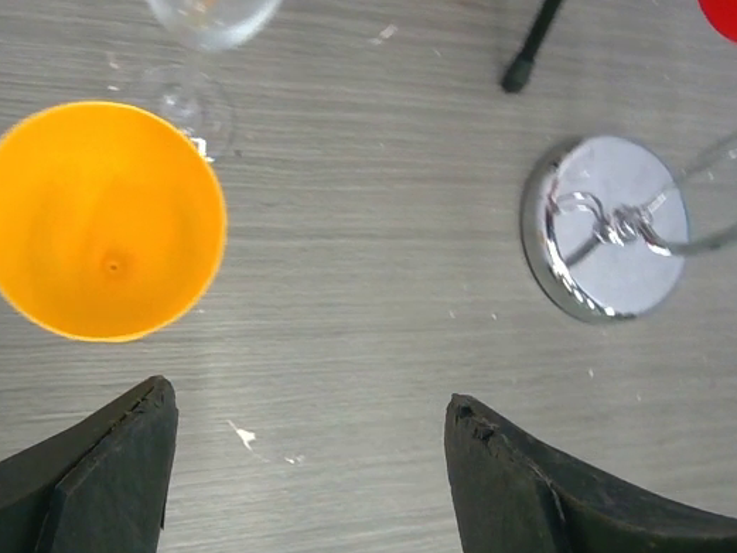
<question>the yellow cup at pixel [96, 202] less than 0.1 m from the end effector fingertips
True or false?</question>
<answer>false</answer>
